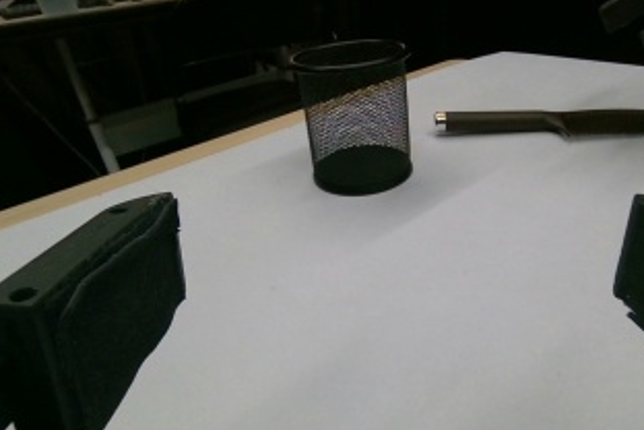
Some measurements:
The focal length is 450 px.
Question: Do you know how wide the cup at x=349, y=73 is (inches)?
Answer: 3.0 in

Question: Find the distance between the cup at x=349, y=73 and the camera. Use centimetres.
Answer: 30.6 cm

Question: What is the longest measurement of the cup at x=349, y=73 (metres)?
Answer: 0.122 m

